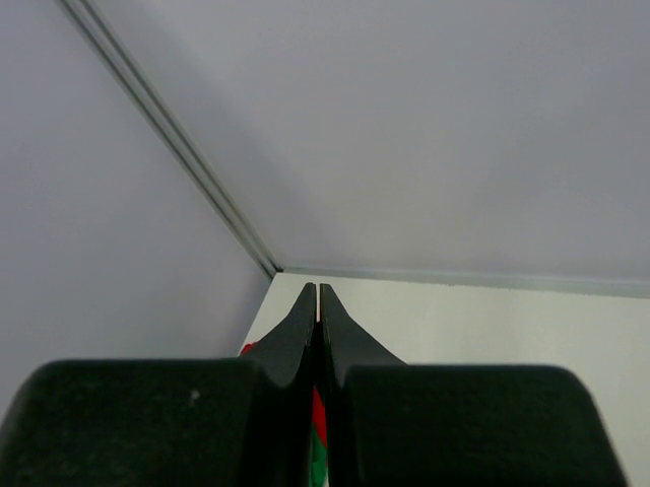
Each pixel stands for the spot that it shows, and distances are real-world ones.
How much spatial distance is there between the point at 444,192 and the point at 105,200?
482mm

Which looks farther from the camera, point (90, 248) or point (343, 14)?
point (90, 248)

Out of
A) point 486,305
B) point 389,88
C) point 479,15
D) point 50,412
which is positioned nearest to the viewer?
point 50,412

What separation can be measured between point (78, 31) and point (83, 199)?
0.220m

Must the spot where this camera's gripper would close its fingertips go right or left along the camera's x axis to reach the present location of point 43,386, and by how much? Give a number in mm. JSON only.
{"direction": "left", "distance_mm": 21}

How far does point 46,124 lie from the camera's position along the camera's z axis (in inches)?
19.30

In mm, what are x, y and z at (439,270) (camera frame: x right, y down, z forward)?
(203, 44, 714)

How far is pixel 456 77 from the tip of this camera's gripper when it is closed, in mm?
381

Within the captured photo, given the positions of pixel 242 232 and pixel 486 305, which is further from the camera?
pixel 242 232

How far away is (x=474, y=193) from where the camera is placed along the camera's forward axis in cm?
55.5

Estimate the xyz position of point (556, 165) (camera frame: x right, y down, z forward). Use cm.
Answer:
(27.9, -9.7, 48.0)

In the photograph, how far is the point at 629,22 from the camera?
349 mm

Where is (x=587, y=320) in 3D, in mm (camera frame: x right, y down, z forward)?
(383, 109, 578)

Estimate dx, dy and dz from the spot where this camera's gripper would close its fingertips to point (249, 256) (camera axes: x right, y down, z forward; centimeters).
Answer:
(-15.7, 0.4, 68.8)

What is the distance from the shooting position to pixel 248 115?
0.577 m

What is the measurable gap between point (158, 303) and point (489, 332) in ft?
1.731

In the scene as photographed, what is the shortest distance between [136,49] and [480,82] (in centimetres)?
45.7

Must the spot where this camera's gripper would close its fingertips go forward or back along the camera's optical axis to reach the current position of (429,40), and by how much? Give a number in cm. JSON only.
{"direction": "forward", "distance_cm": 26.5}

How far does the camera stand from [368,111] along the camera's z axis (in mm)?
507

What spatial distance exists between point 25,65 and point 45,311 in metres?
0.299

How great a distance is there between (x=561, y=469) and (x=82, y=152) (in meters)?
0.625

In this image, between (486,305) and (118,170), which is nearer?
(118,170)

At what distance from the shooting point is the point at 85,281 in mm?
539

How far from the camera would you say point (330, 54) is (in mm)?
464

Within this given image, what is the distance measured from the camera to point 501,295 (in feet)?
2.140

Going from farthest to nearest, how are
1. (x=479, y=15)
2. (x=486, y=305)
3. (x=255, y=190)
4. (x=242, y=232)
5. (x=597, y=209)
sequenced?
(x=242, y=232) > (x=255, y=190) > (x=486, y=305) > (x=597, y=209) > (x=479, y=15)

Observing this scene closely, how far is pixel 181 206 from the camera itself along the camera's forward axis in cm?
67.8
